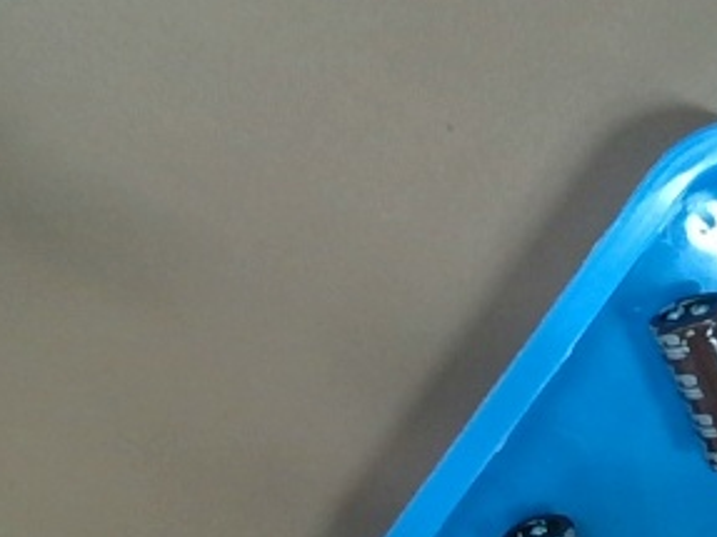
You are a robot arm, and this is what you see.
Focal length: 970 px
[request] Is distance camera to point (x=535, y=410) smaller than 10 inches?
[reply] No
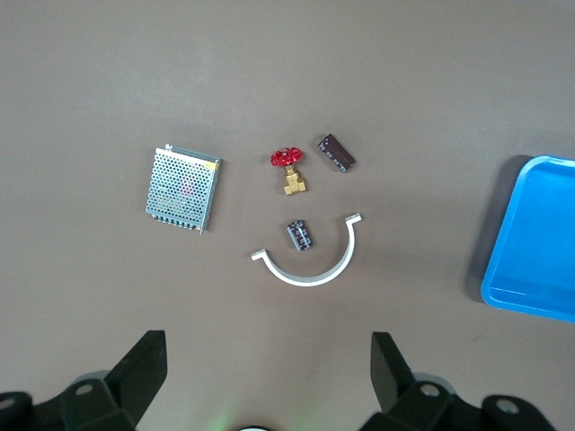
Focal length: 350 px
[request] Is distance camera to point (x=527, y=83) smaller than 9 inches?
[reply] No
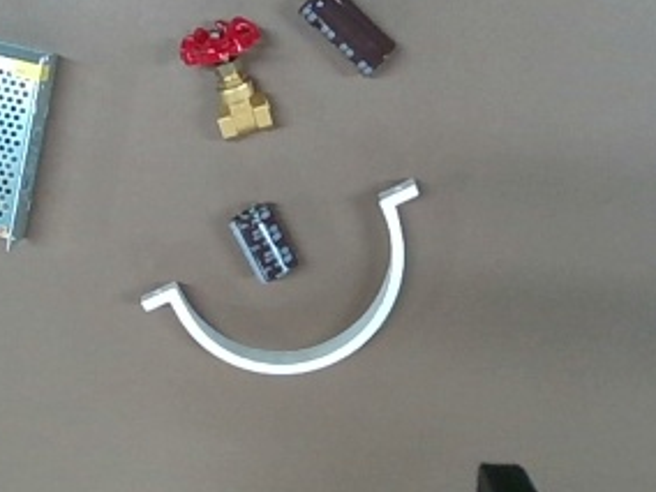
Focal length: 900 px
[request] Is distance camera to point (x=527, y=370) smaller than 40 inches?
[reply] Yes
